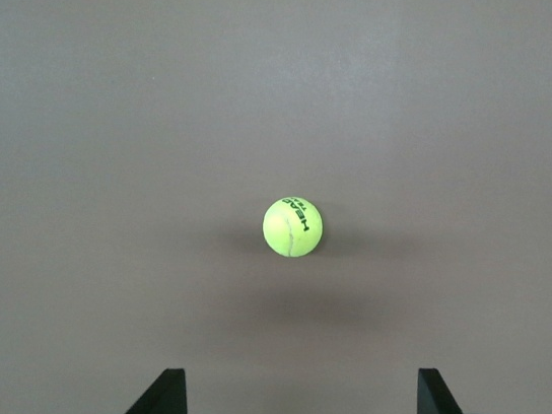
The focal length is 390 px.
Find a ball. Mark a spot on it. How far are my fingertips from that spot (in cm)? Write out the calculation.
Where the fingertips would meet: at (303, 375), depth ~ 16.4 cm
Ball: at (291, 221), depth ~ 41.6 cm
Ahead = object depth - fingertip depth = 41.6 - 16.4 = 25.2 cm
Right of the fingertips ~ -2.8 cm
Down from the fingertips ~ -6.7 cm
Straight-line distance = sqrt(ahead**2 + right**2 + down**2) = sqrt(25.2**2 + (-2.8)**2 + (-6.7)**2) = 26.2 cm
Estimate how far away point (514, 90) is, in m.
0.436
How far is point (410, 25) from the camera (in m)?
0.422
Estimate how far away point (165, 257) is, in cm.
48.1
